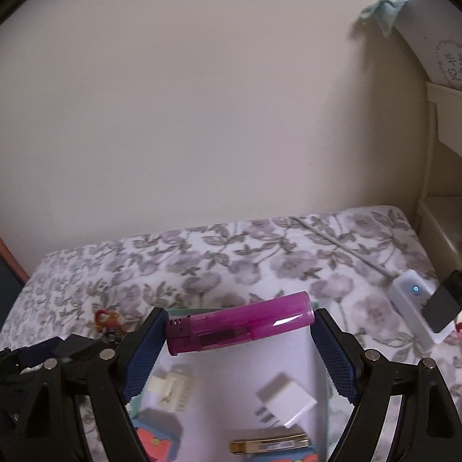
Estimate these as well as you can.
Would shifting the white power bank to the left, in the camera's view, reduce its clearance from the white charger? yes
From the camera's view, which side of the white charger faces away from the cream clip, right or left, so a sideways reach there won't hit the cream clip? right
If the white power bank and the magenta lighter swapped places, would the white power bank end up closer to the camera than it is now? yes
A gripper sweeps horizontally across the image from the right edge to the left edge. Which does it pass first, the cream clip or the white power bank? the white power bank
